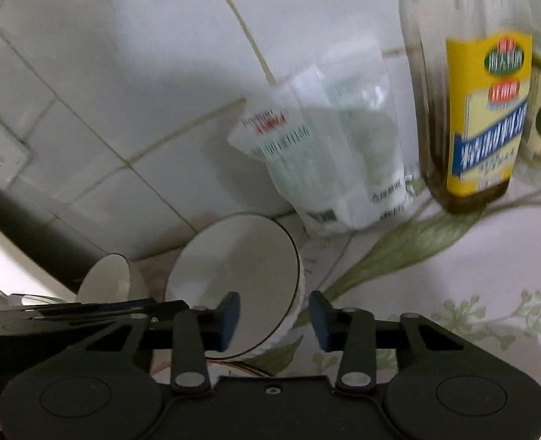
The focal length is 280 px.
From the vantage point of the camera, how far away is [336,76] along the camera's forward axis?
0.529ft

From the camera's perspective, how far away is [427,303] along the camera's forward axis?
18.7cm

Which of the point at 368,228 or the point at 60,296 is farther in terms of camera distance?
the point at 60,296

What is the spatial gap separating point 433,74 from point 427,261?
0.148 m

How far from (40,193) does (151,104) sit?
19.4 centimetres

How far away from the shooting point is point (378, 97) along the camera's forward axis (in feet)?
0.553

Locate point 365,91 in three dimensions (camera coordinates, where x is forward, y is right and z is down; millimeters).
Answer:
(166, 63, -87)

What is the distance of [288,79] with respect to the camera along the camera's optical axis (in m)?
0.167

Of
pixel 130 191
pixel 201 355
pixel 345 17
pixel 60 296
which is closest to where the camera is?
pixel 201 355

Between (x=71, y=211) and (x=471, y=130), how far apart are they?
0.398m

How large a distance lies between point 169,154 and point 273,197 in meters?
0.111

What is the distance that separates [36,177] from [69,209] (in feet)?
0.204

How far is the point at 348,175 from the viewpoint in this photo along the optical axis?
19.9 cm

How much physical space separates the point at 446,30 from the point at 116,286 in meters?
0.391

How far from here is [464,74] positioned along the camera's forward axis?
11.5cm

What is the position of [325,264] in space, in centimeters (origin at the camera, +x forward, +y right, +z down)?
(24.4, 4.9, 4.0)

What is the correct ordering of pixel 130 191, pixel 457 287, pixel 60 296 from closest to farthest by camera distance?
pixel 457 287
pixel 130 191
pixel 60 296

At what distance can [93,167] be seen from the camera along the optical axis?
0.234 meters

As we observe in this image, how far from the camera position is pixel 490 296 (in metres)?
0.165

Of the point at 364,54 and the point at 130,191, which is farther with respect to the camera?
the point at 130,191

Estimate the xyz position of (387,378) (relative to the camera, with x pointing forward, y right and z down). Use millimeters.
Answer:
(168, 85, 114)

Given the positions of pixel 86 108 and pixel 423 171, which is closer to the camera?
pixel 86 108

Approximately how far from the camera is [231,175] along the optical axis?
25.9 cm
